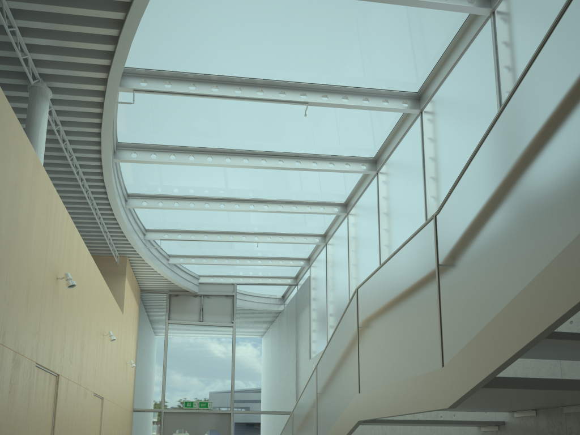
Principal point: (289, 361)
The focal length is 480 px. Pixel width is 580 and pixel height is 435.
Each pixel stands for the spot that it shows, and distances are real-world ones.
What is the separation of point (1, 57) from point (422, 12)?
4.71 meters

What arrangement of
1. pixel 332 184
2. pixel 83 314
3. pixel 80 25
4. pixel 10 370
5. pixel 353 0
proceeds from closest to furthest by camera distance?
pixel 10 370 < pixel 80 25 < pixel 353 0 < pixel 83 314 < pixel 332 184

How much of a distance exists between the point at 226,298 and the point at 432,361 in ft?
40.0

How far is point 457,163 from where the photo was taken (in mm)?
5888

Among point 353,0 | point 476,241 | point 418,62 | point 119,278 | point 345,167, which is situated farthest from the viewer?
point 119,278

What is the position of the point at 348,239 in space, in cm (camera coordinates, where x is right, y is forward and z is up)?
(122, 1015, 258)

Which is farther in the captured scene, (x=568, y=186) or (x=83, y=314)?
(x=83, y=314)

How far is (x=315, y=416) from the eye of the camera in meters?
5.95

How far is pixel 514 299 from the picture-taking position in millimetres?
2259

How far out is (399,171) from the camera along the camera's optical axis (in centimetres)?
765

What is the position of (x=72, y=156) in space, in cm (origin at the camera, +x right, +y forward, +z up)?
(-317, 700, 299)

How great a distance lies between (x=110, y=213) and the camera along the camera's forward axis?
9.14 metres

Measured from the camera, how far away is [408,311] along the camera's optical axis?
3.43 meters

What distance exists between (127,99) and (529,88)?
600 centimetres

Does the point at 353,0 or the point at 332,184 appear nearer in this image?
the point at 353,0

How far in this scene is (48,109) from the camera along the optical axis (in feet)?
18.2

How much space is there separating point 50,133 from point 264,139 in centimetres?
313

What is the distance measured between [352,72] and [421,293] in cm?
461

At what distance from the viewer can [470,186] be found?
8.83ft

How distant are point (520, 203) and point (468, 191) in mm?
502

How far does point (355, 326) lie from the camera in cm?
455

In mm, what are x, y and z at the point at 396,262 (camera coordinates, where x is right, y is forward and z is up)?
(812, 3678, 757)

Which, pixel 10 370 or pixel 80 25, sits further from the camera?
pixel 80 25
